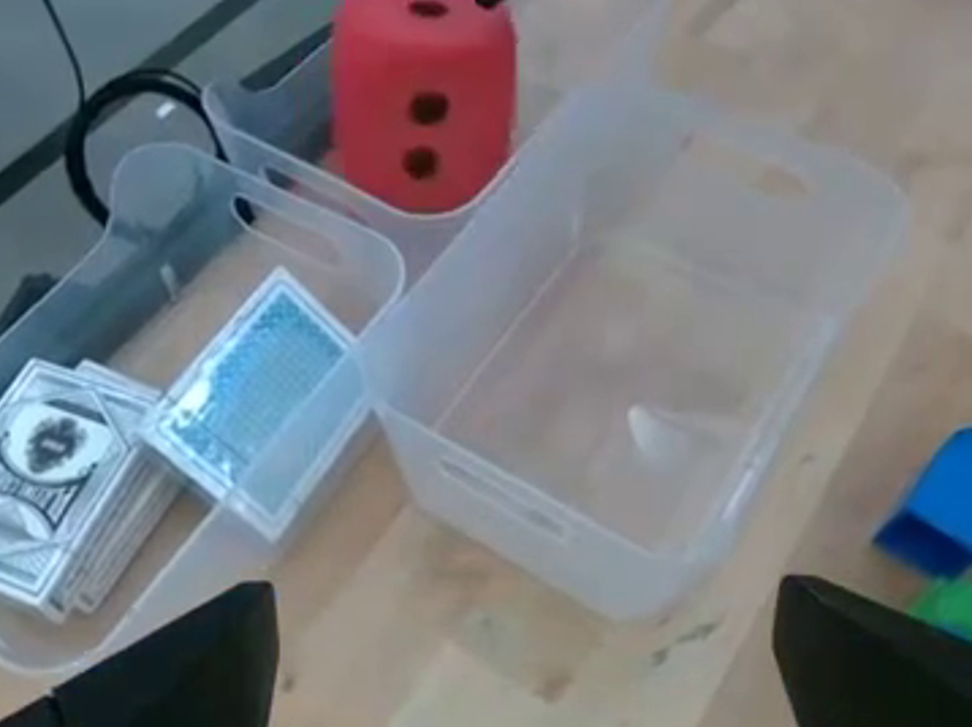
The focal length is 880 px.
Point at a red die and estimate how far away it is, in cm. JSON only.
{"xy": [422, 63], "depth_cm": 34.8}
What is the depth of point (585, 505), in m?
0.36
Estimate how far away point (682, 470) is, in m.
0.37
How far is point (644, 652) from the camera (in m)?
0.33
